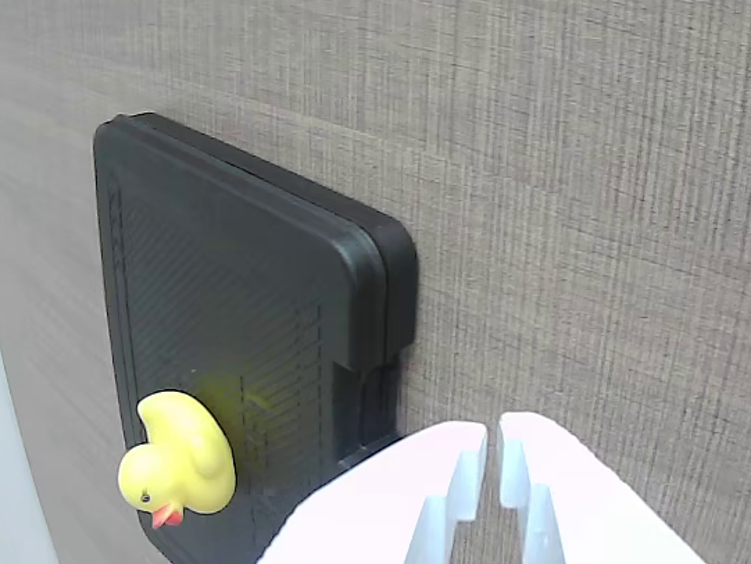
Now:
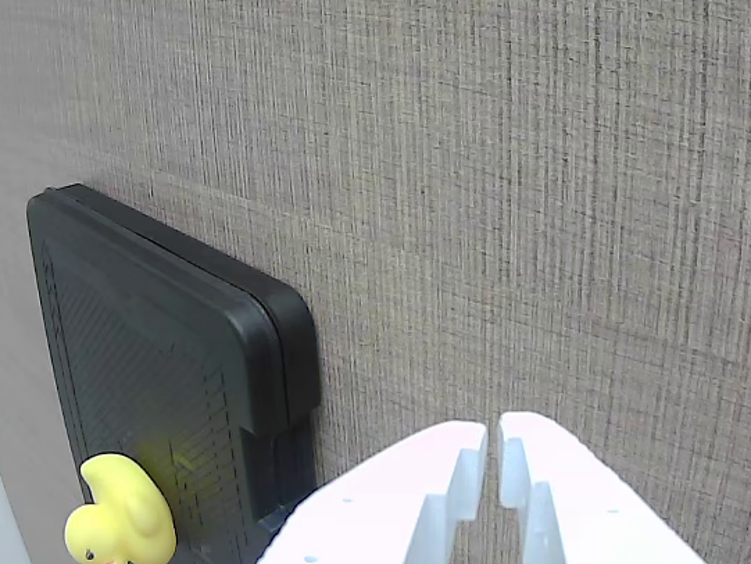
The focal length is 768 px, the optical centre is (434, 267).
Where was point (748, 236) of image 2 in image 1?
out of view
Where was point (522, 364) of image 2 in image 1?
[646, 303]
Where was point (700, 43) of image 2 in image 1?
out of view
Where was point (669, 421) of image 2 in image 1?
out of view
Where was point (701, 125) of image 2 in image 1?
out of view
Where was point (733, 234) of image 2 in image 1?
out of view
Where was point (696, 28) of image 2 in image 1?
out of view
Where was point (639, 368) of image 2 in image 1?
out of view
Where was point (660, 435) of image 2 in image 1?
out of view
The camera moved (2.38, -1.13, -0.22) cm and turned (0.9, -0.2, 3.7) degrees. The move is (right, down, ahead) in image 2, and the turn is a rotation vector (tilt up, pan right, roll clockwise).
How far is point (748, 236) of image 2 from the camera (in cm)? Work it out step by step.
Same point in image 1: out of view, so can't triangulate
Estimated depth ~ 10.3 cm
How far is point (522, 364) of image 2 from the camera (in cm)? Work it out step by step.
Same point in image 1: (646, 303)
Lens distortion: too large to triangulate
Estimated depth ~ 13.7 cm
